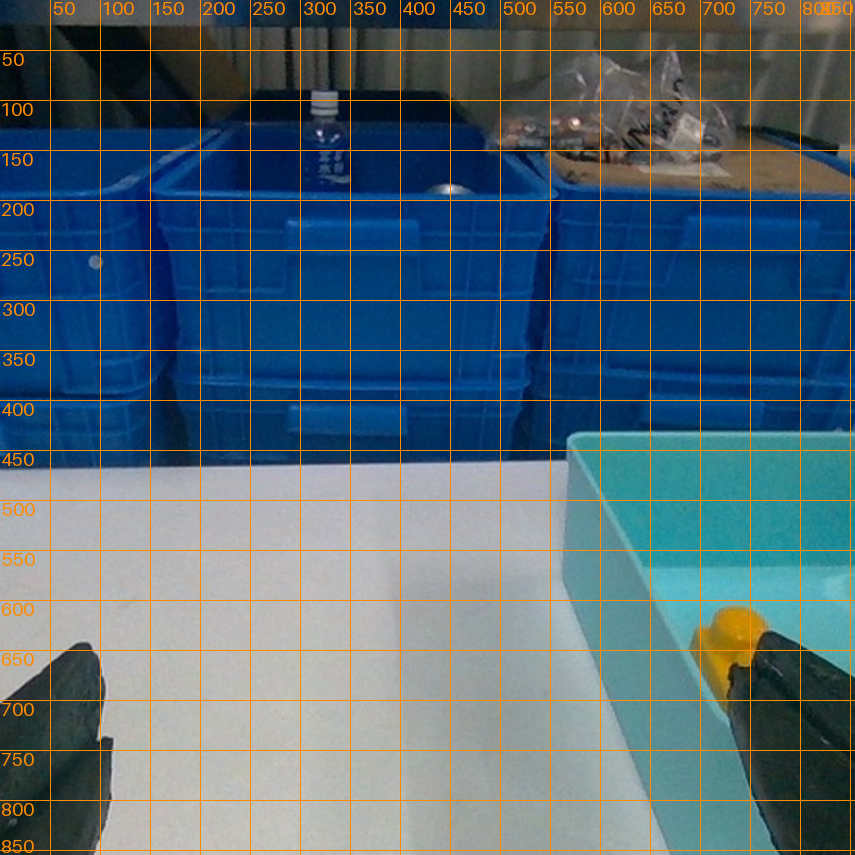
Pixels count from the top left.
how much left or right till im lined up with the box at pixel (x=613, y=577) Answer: 12.1 cm to the right, approximately.
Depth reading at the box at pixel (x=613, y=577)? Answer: Somewhere near 39.5 cm.
